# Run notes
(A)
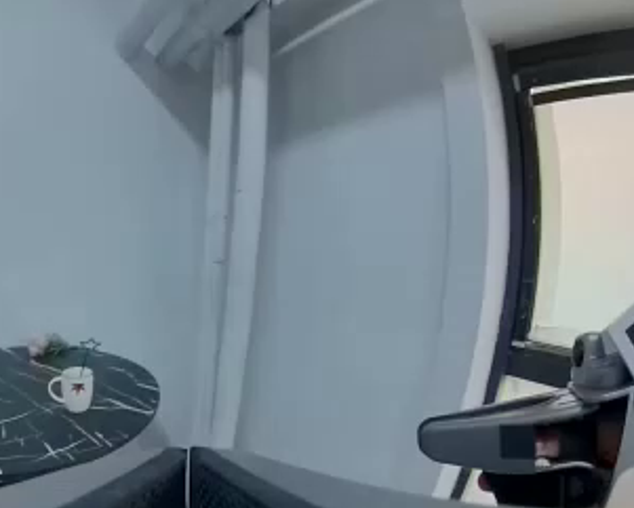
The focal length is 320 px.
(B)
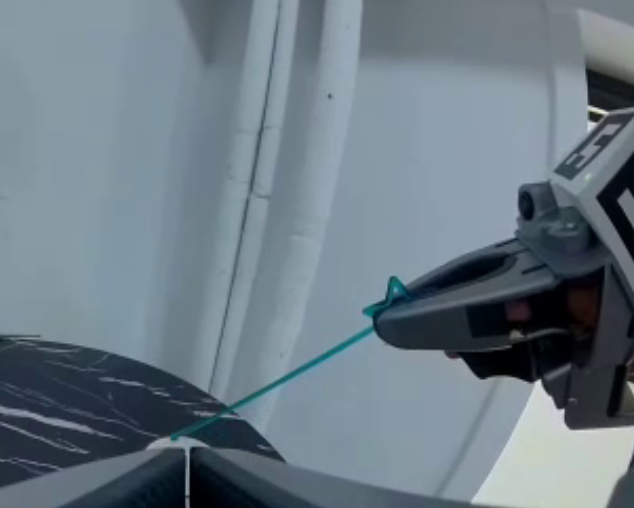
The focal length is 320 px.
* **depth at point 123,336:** 876 mm
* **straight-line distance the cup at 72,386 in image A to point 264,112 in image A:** 1054 mm
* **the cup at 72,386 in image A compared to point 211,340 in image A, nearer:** the cup at 72,386 in image A
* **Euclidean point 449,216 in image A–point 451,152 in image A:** 165 mm
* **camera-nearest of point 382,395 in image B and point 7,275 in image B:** point 7,275 in image B
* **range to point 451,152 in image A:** 884 mm
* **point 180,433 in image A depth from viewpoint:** 1428 mm
